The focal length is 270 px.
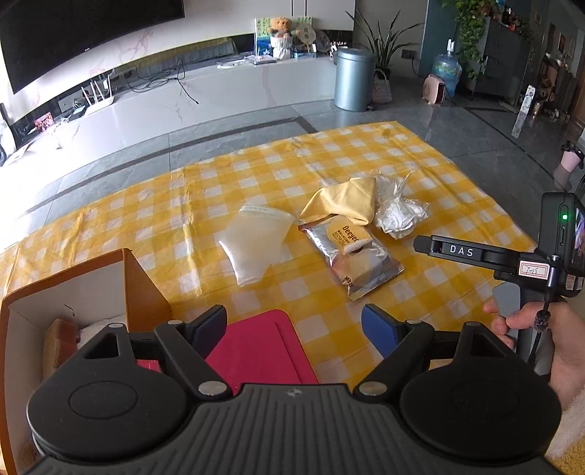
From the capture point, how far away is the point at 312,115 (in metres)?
1.503

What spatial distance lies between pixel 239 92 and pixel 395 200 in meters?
1.423

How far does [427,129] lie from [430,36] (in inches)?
47.73

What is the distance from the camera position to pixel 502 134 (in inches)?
62.23

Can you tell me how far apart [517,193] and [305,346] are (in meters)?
1.511

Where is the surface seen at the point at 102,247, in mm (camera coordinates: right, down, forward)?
(-308, 5, 364)

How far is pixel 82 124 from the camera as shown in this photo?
1.097m

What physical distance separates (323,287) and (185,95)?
146.5cm

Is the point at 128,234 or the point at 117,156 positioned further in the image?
the point at 117,156

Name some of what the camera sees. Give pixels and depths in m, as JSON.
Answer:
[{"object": "yellow checked tabletop", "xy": [457, 183], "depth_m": 0.465}]

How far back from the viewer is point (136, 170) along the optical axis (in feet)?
3.926

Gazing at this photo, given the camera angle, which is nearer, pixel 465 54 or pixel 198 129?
pixel 198 129

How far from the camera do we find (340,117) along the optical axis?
4.897 feet

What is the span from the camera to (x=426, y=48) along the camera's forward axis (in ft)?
5.764

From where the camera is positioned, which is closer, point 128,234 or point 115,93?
point 128,234

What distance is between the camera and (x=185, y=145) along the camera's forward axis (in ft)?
4.307

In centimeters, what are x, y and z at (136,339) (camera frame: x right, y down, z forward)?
(-5.7, 3.4, 8.3)

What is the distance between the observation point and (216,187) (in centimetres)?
44.9
